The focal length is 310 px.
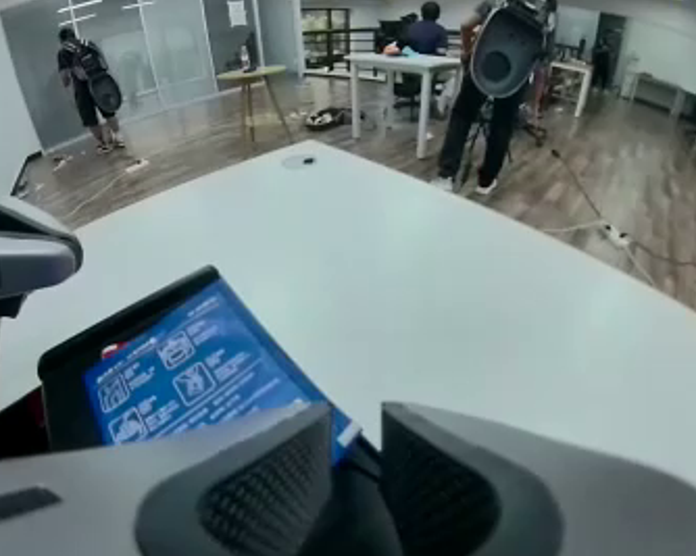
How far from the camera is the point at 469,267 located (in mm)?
314

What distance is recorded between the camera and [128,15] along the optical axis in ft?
10.15

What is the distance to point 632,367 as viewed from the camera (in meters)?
0.21

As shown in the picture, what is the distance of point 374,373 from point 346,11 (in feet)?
19.82

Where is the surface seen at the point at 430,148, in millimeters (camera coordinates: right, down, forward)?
(704, -1098, 2493)

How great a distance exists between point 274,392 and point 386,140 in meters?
2.87

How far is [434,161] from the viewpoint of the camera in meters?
2.32

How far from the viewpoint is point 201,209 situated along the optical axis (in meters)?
0.43

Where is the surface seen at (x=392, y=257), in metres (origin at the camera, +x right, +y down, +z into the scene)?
(0.048, -0.022, 0.332)

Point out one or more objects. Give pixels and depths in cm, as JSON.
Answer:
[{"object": "blue packet", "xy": [184, 367], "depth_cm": 14.6}]

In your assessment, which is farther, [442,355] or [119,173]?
[119,173]

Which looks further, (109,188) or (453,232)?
(109,188)

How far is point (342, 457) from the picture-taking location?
0.13 metres

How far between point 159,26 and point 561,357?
18.934 ft

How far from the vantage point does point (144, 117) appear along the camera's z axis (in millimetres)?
4005

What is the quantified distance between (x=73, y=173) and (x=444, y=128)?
4029 mm

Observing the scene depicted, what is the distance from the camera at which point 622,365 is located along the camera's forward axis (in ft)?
0.70
